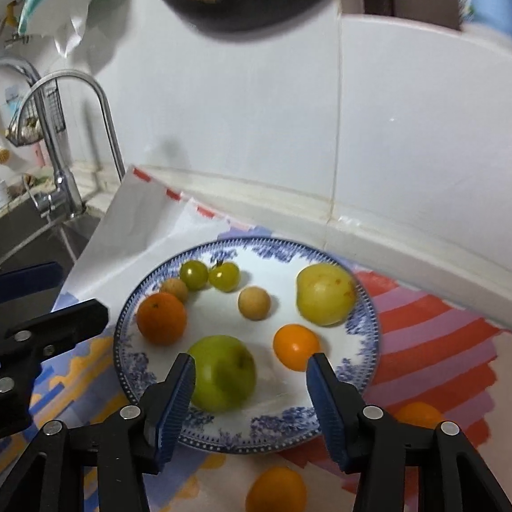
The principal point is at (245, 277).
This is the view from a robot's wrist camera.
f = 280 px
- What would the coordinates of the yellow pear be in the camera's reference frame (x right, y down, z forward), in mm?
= (52, 7, 192)
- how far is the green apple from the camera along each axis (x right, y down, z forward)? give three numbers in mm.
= (-16, 50, 149)
